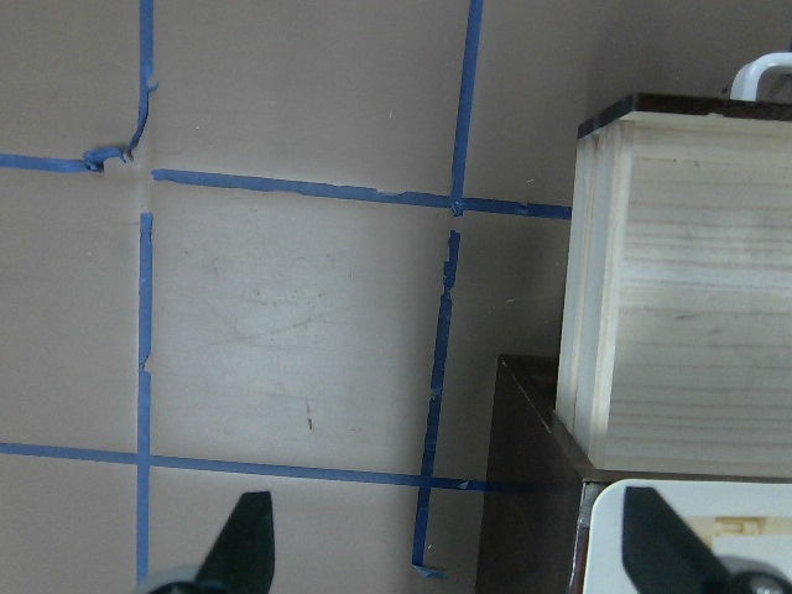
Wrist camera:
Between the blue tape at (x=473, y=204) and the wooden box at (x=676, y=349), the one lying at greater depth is the blue tape.
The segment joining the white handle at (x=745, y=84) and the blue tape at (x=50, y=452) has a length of 61.0 centimetres.
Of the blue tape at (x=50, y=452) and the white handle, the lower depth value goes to the white handle.
